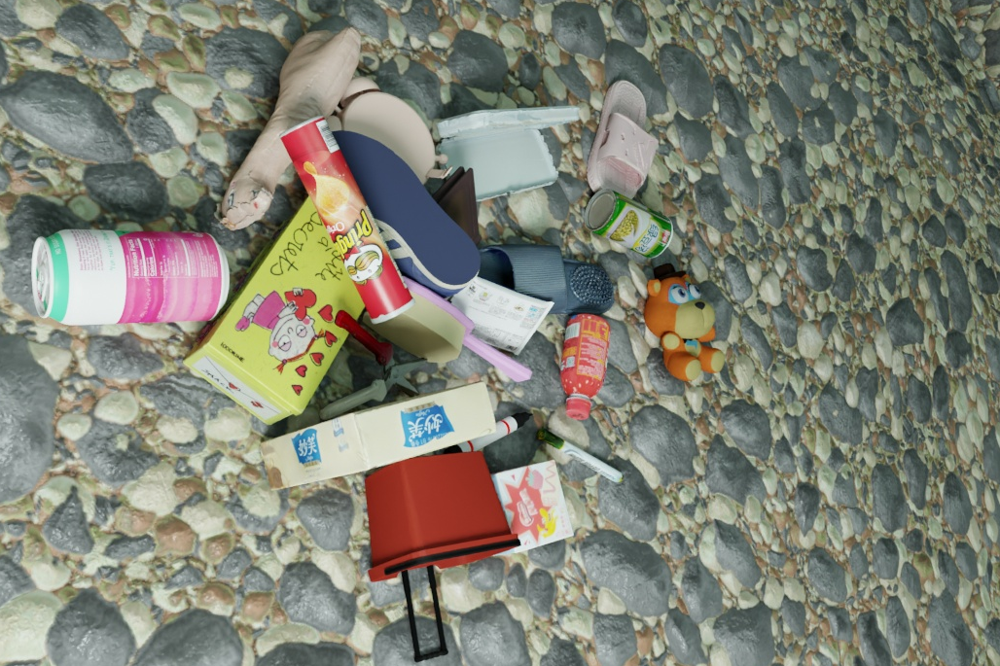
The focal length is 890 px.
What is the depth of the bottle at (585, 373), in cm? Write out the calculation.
Edge pixels: (589, 313), (578, 420)
Real span parallel to the image plane ≈ 14.3 cm
Span in the image = √((589 - 578)² + (420 - 313)²) = 108 px
Distance from the camera = focal length × real span / span in the image = 890 × 14.3 / 108 = 117.8 cm
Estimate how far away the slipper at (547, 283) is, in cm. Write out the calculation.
Edge pixels: (480, 249), (611, 306)
Real span parallel to the image plane ≈ 19.0 cm
Span in the image = √((611 - 480)² + (306 - 249)²) = 143 px
Distance from the camera = focal length × real span / span in the image = 890 × 19.0 / 143 = 118.3 cm
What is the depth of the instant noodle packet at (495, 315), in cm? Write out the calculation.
Edge pixels: (450, 297), (537, 329)
Real span parallel to the image plane ≈ 11.5 cm
Span in the image = √((537 - 450)² + (329 - 297)²) = 93 px
Distance from the camera = focal length × real span / span in the image = 890 × 11.5 / 93 = 110.1 cm
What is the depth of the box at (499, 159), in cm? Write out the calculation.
Edge pixels: (439, 149), (579, 117)
Real span parallel to the image plane ≈ 19.3 cm
Span in the image = √((579 - 439)² + (149 - 117)²) = 144 px
Distance from the camera = focal length × real span / span in the image = 890 × 19.3 / 144 = 119.3 cm
